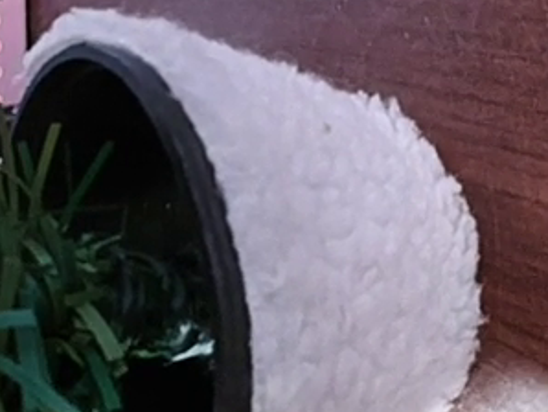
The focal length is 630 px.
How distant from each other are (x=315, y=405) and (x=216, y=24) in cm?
13.2

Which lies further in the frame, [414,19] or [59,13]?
[59,13]

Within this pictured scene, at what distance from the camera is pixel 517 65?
0.369 feet

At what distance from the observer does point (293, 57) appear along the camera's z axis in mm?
159

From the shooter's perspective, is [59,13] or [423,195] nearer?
[423,195]

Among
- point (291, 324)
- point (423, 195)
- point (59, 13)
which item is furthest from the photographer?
point (59, 13)

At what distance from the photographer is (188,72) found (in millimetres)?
89

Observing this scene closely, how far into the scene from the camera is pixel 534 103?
110 millimetres

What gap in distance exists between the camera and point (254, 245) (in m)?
0.077

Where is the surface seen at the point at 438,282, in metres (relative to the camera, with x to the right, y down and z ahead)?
(0.030, 0.014, 0.109)

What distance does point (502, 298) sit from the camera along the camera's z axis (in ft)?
0.383

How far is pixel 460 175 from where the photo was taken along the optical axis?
0.405 feet

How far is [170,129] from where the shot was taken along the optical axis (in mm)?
82

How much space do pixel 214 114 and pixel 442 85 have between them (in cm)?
6.2

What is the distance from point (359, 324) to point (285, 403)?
1.7 cm

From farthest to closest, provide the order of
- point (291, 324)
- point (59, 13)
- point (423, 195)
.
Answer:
point (59, 13), point (423, 195), point (291, 324)

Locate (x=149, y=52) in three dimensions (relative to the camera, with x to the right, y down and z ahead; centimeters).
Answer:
(-1.9, -2.4, 9.2)

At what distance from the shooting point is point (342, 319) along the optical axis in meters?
0.087

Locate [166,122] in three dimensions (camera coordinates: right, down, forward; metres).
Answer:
(-0.014, -0.011, 0.082)

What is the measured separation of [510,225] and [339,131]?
0.042 meters

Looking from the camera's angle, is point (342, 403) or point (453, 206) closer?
point (342, 403)

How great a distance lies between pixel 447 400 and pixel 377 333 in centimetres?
3.8

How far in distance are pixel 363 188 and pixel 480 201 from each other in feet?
0.119
